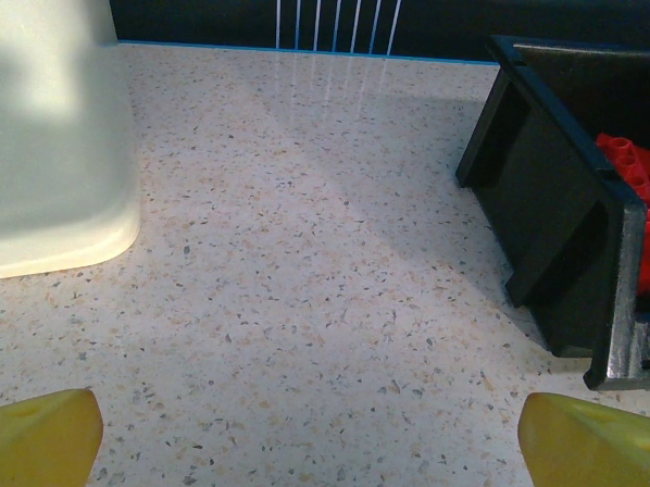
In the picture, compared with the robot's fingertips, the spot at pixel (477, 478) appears lower.
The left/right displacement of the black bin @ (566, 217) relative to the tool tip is 0.103 meters to the right.
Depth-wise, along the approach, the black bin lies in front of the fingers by 0.091 meters.
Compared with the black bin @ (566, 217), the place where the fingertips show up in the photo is lower.
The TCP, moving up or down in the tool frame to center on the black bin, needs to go 0.012 meters up.
